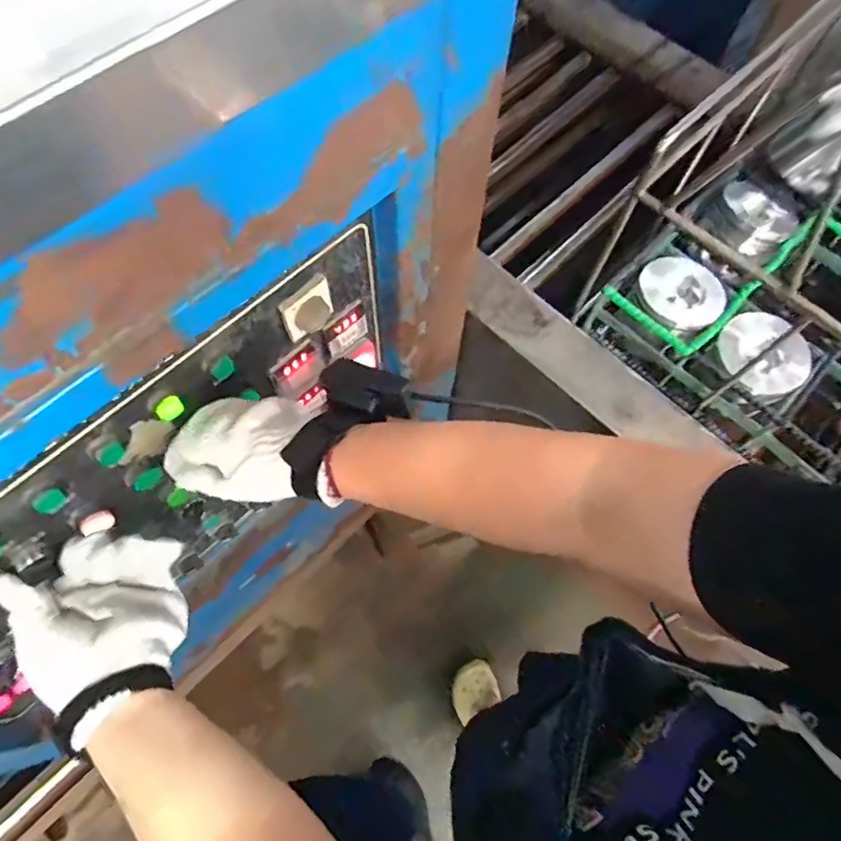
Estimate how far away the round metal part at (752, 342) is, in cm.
68.9
